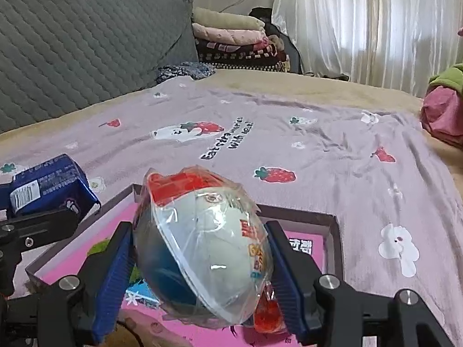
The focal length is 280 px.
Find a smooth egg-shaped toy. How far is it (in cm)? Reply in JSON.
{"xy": [203, 247], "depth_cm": 8.9}
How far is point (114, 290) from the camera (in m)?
0.08
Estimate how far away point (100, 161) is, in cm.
53.8
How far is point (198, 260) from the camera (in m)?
0.09
